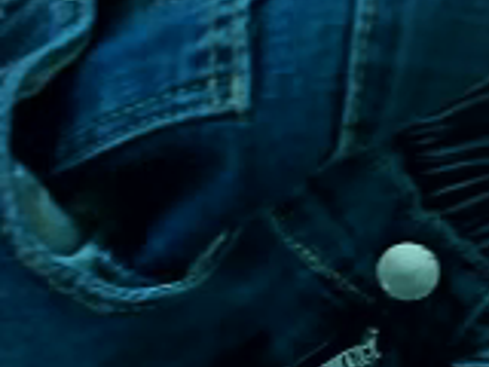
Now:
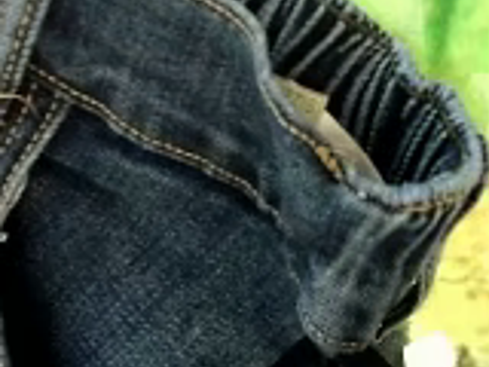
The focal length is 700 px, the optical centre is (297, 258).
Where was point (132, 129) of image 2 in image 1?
out of view
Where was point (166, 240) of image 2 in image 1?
out of view
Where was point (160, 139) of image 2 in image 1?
out of view
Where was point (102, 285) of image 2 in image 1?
out of view
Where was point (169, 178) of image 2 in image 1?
out of view
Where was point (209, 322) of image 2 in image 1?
out of view
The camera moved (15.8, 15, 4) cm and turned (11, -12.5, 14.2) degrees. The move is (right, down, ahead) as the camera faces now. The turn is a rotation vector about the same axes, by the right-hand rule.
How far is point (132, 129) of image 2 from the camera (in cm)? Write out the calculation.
Same point in image 1: out of view, so can't triangulate
Depth by eye ~ 15.0 cm
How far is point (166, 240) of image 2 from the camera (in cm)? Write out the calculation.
Same point in image 1: out of view, so can't triangulate
Depth by eye ~ 14.6 cm
